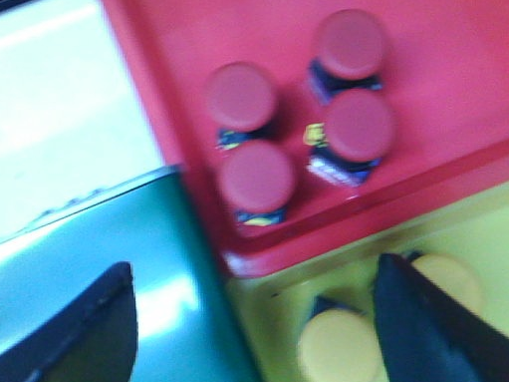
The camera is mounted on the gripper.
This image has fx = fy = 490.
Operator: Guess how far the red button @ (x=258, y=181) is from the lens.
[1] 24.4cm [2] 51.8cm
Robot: 1
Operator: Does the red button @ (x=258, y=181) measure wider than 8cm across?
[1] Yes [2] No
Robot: 2
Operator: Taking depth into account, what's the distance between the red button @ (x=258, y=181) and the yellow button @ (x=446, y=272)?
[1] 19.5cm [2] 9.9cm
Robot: 2
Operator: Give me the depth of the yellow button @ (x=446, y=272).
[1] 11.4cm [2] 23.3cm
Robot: 2
